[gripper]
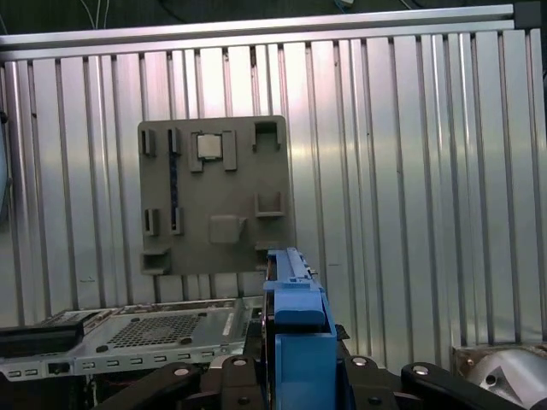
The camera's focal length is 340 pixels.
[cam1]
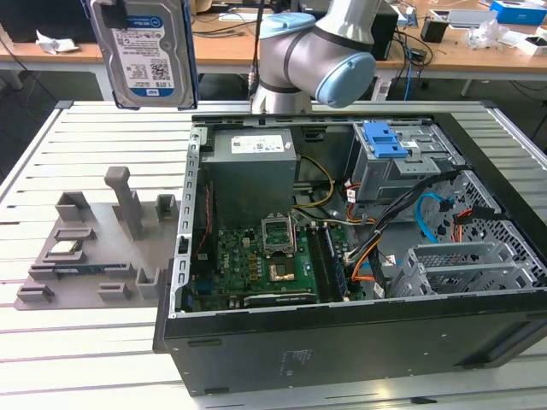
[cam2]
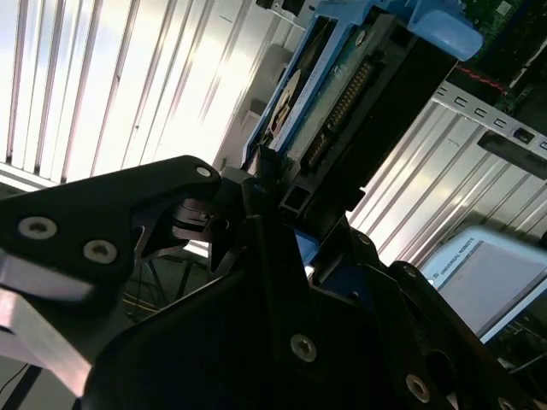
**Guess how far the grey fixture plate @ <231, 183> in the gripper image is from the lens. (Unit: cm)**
Approximately 47.8 centimetres

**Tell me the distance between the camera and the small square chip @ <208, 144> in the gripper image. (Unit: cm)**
Approximately 46.8 centimetres

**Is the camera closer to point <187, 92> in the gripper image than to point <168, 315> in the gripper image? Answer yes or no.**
No

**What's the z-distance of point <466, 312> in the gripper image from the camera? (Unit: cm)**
Approximately 49.0 centimetres

